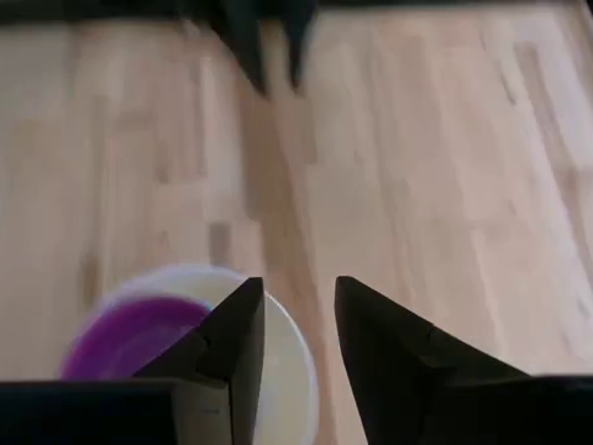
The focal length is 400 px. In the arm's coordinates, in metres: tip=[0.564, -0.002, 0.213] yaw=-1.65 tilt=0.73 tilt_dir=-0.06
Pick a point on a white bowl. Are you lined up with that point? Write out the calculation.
White bowl: at (289, 370)
Going straight down, the gripper lands at: (284, 341)
Gap right in the picture ≈ 0.003 m
Gap up in the picture ≈ -0.018 m
Picture right, in the arm's axes = (cos(yaw), sin(yaw)) = (cos(-1.65), sin(-1.65)) = (-0.079, -0.997)
Picture up, in the arm's axes = (-sin(yaw), cos(yaw)) = (0.997, -0.079)
Move = gap right × picture right + gap up × picture up = 0.003 × (-0.079, -0.997) + (-0.018) × (0.997, -0.079) = (-0.018, -0.002) m
Goal = tip + move = (0.564, -0.002) + (-0.018, -0.002) = (0.546, -0.004) m
Distance to move = √((-0.018)² + (-0.002)²) = 0.018 m
Lined up (within 0.02 m)? 0.018 < 0.02, so yes
